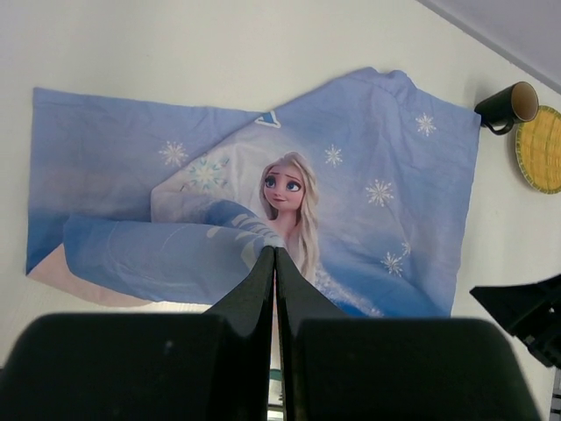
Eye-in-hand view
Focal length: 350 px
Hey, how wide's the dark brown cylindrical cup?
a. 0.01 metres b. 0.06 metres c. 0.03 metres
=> b.
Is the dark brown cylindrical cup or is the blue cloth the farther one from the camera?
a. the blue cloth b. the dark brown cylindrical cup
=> b.
